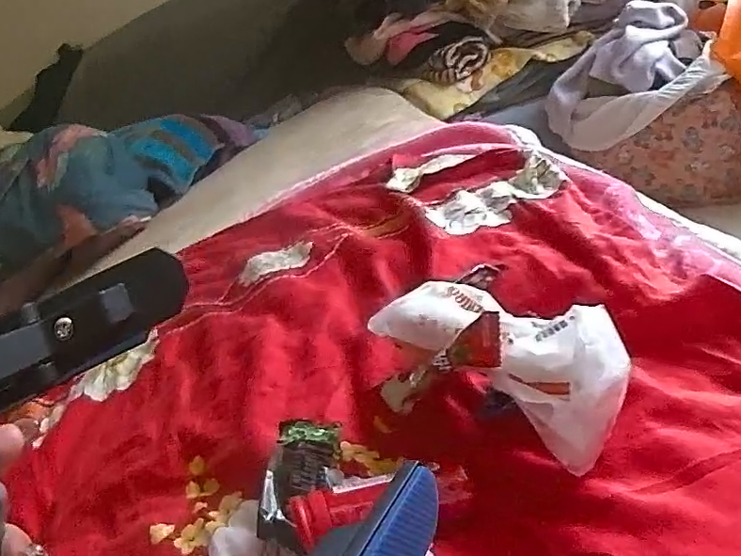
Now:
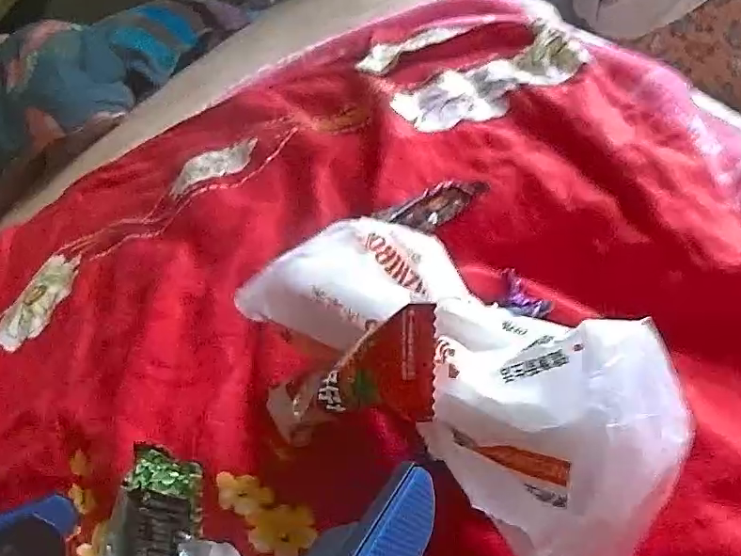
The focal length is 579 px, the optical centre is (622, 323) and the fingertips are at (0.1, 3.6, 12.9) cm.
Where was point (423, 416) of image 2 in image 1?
[496, 366]
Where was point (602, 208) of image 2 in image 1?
[581, 276]
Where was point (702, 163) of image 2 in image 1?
[644, 244]
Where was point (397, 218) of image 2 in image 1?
[457, 283]
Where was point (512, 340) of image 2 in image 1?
[539, 327]
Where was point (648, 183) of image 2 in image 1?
[609, 259]
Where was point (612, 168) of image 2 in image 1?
[586, 252]
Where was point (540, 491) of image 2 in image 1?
[555, 392]
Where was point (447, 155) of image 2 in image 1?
[473, 250]
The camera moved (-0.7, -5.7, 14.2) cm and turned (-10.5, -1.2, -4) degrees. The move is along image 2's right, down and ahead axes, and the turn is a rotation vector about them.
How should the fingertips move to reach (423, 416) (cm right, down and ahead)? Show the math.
In image 1: (496, 366)
Lens distortion: small
With the camera's turn undone = (496, 366) rotated by (10.5, 1.2, 4) degrees = (509, 251)
Parallax in y = 251 − 416 = -165 px
Pixels from centre = 251 − 323 = -72 px
Depth = (focal length × move down − pixels from centre × move ahead) ÷ parallax = (579 × (-5.7) − (-72) × 14.2) ÷ (-165) = (-3300.3 − (-1022.4)) ÷ (-165) = -2277.9 ÷ (-165) = 13.8 cm
Right of the camera ≈ -5.0 cm
Down from the camera ≈ 2.3 cm
Offset = (right, down, depth) − fingertips = (-5.0, 2.3, 13.8) − (0.1, 3.6, 12.9) = (-5.1, -1.3, 0.9) cm
Would closing now pinch that exact spot? no
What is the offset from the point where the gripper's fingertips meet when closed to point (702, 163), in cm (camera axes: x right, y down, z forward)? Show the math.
In image 1: (644, 244)
Lens distortion: too large to triangulate
Estimated depth ≈ 26.9 cm
Right of the camera ≈ 3.9 cm
Down from the camera ≈ -7.7 cm
Offset = (right, down, depth) − fingertips = (3.9, -7.7, 26.9) − (0.1, 3.6, 12.9) = (3.8, -11.3, 14.0) cm
Would closing now pinch that exact spot? no
